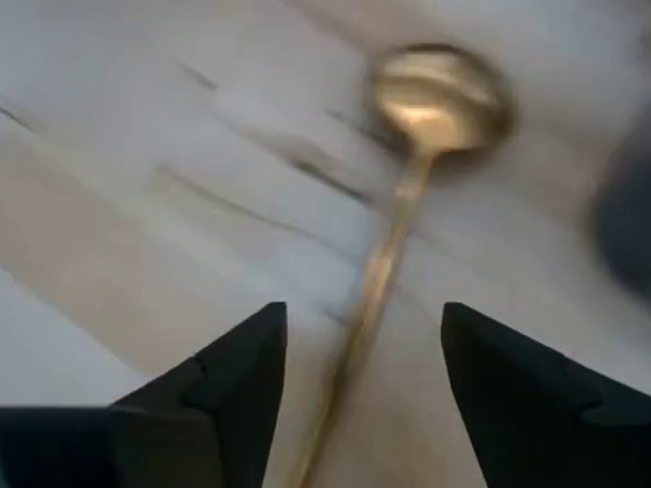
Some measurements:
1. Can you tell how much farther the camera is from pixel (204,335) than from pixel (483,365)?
44 mm
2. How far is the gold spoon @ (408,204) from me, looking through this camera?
137 mm
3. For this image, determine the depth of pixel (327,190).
138 mm
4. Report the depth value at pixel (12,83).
146 mm
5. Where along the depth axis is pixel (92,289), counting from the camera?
130 mm
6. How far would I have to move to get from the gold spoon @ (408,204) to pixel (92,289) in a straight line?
98 mm
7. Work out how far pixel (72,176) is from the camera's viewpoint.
138 mm
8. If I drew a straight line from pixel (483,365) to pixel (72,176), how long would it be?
131 mm
